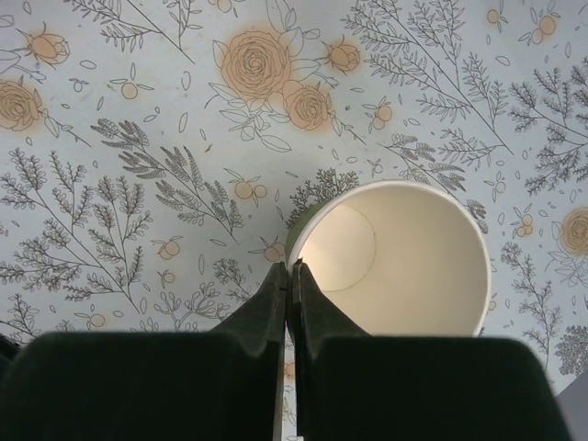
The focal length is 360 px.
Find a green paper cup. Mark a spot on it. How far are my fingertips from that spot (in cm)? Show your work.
Where the fingertips would meet: pixel (290, 271), depth ≈ 14.9 cm
Green paper cup: pixel (392, 250), depth ≈ 20.8 cm
Forward = object depth - fingertip depth = 20.8 - 14.9 = 5.9 cm
Right of the fingertips ≈ 5.8 cm
Down from the fingertips ≈ -0.4 cm
Distance = √(forward² + right² + down²) = √(5.9² + 5.8² + (-0.4)²) = 8.3 cm
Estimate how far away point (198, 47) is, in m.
0.214
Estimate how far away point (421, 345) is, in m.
0.034
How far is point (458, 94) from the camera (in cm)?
24.6
